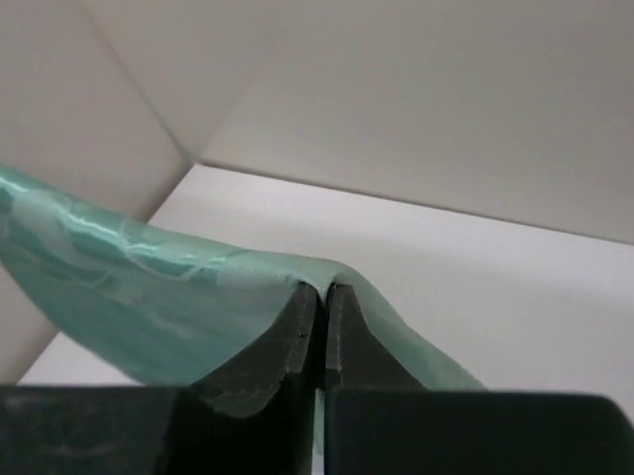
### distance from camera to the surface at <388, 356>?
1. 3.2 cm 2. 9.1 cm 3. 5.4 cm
2.

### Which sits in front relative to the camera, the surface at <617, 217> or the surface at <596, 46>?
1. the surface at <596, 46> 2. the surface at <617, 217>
1.

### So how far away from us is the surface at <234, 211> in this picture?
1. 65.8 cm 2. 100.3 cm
2.

